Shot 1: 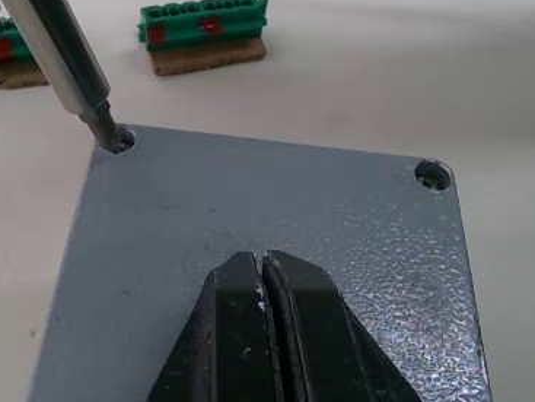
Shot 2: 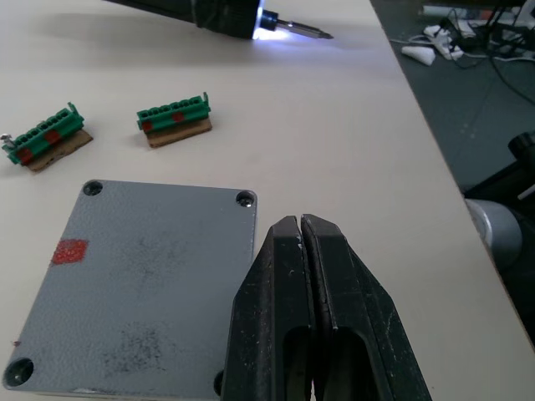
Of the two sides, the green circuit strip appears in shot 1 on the left.
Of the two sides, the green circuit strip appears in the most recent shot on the left.
